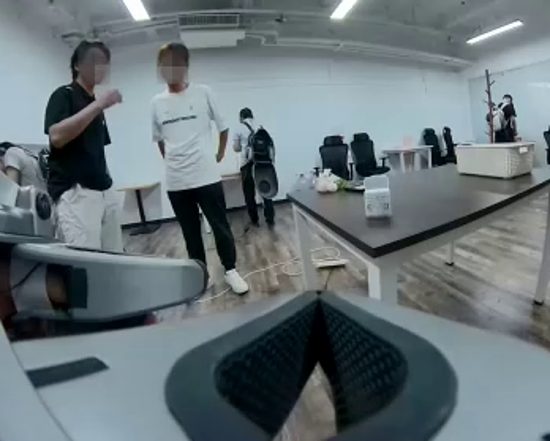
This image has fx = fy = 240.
Q: What depth does the camera see the container near (375, 199) at?
A: 0.60 meters.
Q: I'm trying to tell which is farther from the camera, point (463, 195) or point (337, 21).
A: Point (337, 21).
Q: Compared with point (320, 43), is point (508, 241) closer to the camera?
A: Yes.
Q: How far do you reckon the container near (375, 199) is from point (364, 7)?
A: 4.81 meters.
Q: How much distance separates the camera from point (364, 7)?
A: 3.14 meters.
Q: Looking at this photo, what's the depth of point (361, 339)?
A: 0.08 meters.
